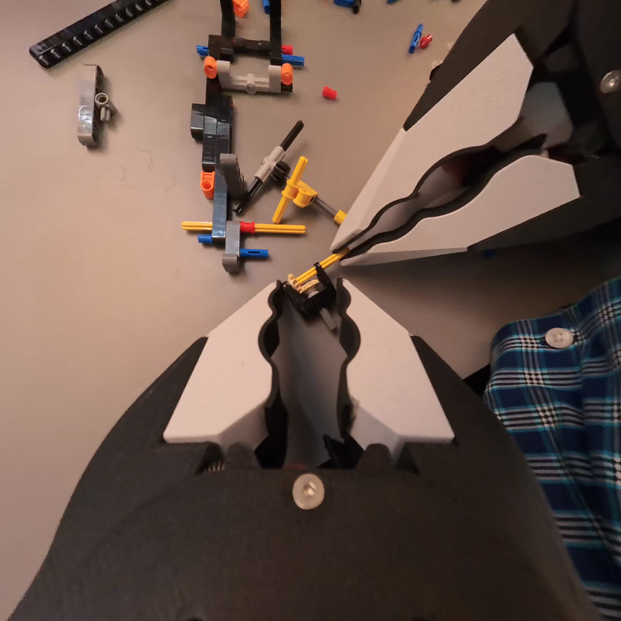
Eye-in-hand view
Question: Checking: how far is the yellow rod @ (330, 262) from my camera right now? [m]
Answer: Roughly 0.150 m from the viewpoint.

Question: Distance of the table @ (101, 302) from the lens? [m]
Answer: 0.142 m or so.

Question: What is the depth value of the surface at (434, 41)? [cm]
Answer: Around 20.6 cm.

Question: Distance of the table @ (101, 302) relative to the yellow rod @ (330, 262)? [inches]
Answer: Looks like 5.1 in.

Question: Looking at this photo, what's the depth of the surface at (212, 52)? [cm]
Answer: It's about 17.1 cm away.

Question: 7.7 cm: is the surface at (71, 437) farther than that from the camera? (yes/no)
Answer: yes

